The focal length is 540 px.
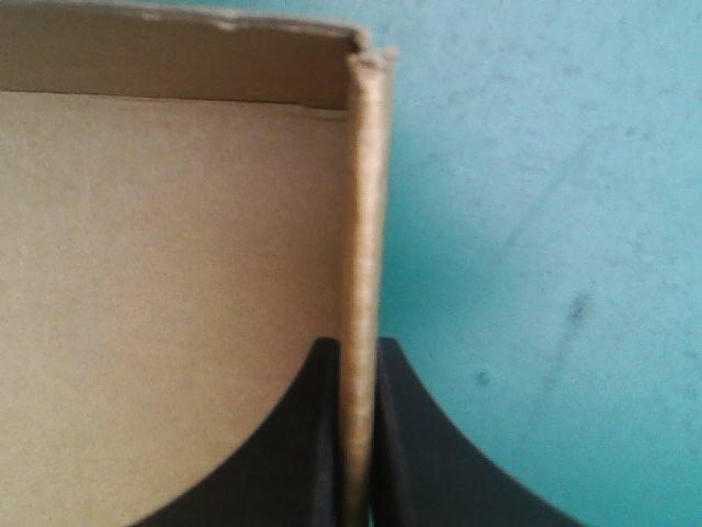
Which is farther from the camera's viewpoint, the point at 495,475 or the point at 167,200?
the point at 167,200

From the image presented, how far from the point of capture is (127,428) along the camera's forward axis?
176 millimetres

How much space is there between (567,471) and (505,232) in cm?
8.3

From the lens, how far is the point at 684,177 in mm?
160

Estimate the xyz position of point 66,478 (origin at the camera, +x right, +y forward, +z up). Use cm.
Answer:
(-9.3, 18.0, -7.9)

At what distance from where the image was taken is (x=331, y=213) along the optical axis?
16.2 cm

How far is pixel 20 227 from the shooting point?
0.544ft

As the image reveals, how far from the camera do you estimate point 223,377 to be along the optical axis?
0.172 meters

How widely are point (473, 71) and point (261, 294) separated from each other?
91 millimetres

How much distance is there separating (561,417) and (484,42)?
0.119m

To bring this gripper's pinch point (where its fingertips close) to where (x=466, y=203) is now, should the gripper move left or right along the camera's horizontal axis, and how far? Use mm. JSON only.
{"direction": "right", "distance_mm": 34}

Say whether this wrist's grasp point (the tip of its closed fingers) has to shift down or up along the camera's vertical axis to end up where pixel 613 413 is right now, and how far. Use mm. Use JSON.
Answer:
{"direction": "down", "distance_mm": 24}

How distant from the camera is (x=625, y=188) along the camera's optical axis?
16.1cm

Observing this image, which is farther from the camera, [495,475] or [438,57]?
[438,57]

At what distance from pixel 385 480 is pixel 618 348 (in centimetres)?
12.8

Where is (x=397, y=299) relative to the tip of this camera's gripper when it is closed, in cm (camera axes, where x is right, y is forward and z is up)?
(1.4, 4.9, 1.3)

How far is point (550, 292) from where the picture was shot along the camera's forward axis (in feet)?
0.552

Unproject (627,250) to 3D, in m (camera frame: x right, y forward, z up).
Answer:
(0.084, 0.165, -0.004)

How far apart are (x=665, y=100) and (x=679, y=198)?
0.029m

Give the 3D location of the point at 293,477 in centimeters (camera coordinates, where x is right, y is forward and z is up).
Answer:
(-0.7, 7.0, -3.1)

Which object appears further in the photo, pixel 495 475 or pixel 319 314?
pixel 319 314

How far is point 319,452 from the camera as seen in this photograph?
0.251 feet

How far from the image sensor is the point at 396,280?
0.560 feet

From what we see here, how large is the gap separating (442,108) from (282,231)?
6.0cm

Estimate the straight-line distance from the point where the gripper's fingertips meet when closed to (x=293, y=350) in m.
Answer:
0.051
